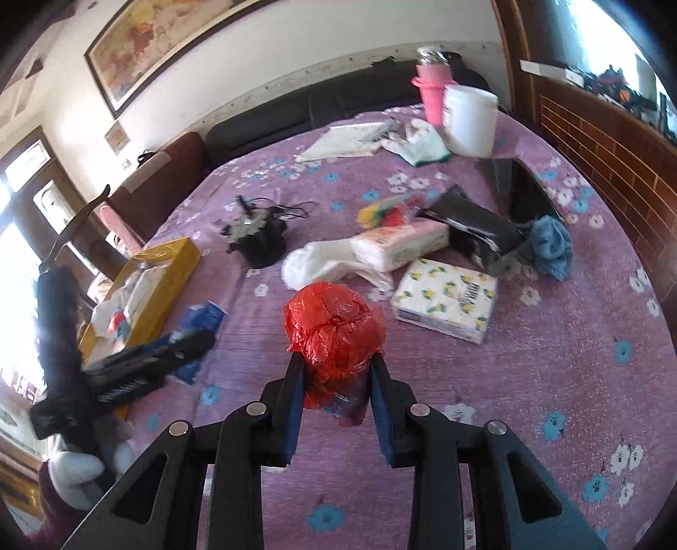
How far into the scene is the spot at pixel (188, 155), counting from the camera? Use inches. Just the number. 57.6
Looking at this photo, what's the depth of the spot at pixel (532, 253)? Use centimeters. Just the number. 18.4
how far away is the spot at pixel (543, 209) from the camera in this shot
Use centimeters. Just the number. 21.3
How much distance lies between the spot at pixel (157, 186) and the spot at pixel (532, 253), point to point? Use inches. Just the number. 70.4
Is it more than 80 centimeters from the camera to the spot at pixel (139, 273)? no
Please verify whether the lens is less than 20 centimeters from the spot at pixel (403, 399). yes
